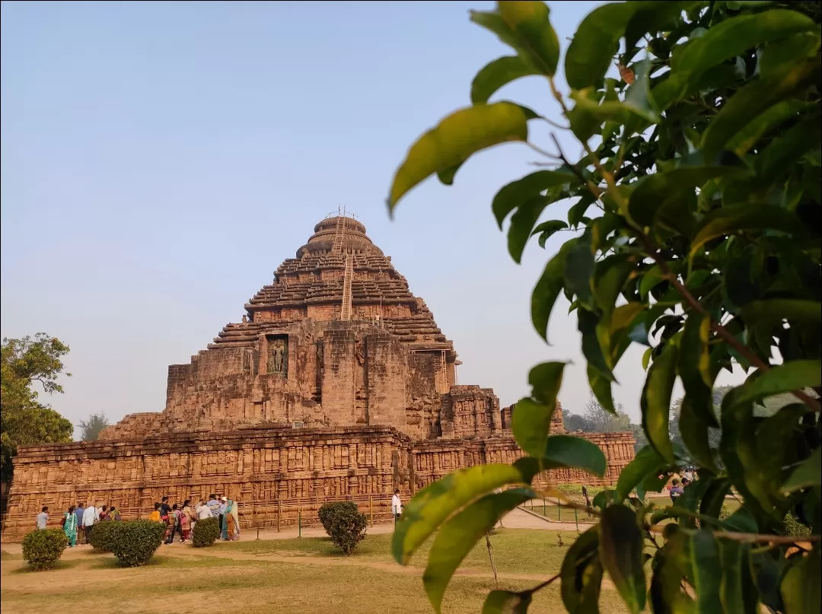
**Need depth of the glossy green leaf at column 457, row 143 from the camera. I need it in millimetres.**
roughly 458 millimeters

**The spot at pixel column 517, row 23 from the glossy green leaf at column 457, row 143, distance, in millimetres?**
roughly 77 millimeters

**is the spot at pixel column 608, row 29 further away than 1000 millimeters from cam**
no

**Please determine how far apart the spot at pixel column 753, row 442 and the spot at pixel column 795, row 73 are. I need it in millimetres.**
roughly 215 millimeters

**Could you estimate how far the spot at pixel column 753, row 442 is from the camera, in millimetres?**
roughly 472 millimeters

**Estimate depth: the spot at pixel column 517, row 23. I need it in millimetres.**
roughly 459 millimeters

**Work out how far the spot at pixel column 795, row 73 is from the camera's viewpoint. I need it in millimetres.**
roughly 463 millimeters

